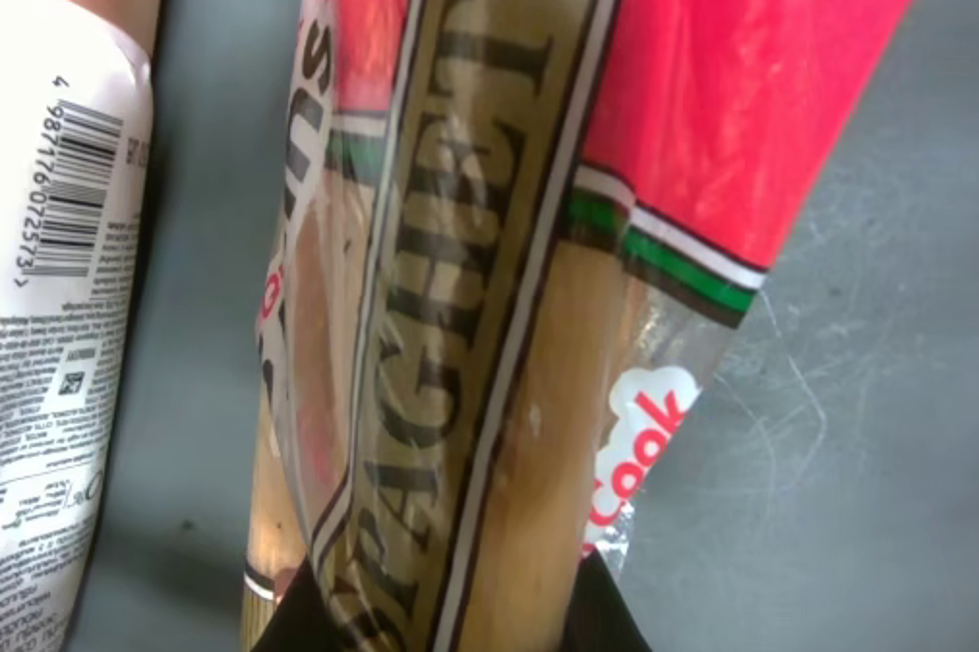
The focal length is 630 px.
Please check if the white barcode label @ (76, 159)'s width goes beyond 3 cm. Yes or no?

no

